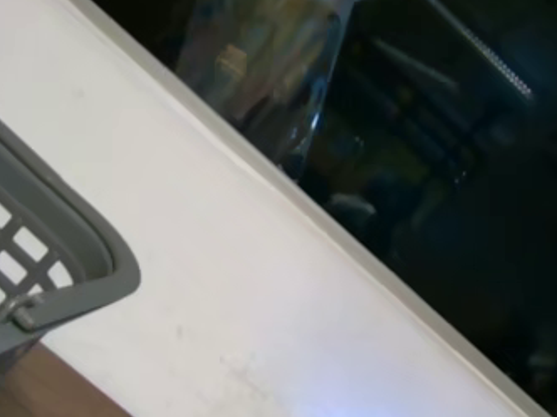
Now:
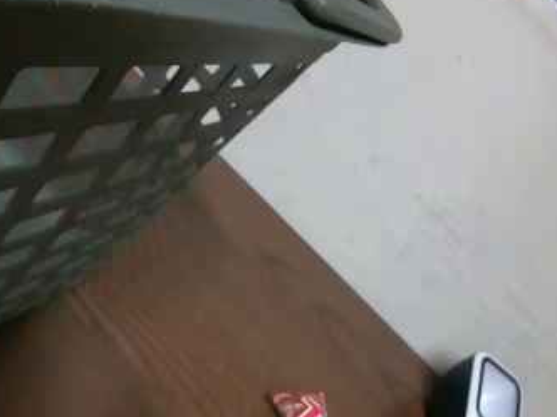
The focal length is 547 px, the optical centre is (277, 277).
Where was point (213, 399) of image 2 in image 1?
out of view
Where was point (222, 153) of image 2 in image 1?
[38, 336]
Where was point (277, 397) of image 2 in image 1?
out of view
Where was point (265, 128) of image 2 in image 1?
hidden
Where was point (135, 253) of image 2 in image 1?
out of view
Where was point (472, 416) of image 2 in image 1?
out of view
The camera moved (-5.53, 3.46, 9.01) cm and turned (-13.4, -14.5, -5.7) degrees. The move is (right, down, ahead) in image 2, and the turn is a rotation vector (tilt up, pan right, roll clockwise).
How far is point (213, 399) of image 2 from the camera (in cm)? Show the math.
Match in image 1: out of view, so can't triangulate
Depth ≈ 42.5 cm
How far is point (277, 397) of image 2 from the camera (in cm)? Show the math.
Match in image 1: out of view, so can't triangulate
Depth ≈ 46.8 cm
